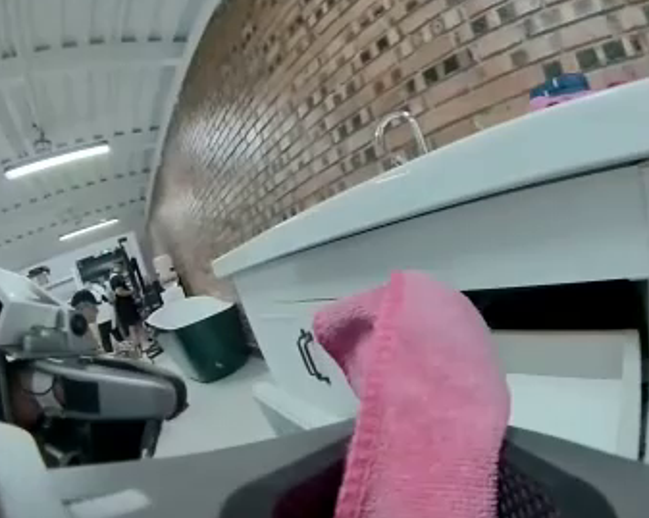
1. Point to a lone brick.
I'd need a view that shows the lone brick, and this one doesn't.
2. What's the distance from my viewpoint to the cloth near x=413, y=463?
Somewhere near 2.4 inches.
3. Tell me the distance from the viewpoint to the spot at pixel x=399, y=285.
4.1 inches or so.
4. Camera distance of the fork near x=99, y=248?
I can't see the fork here.
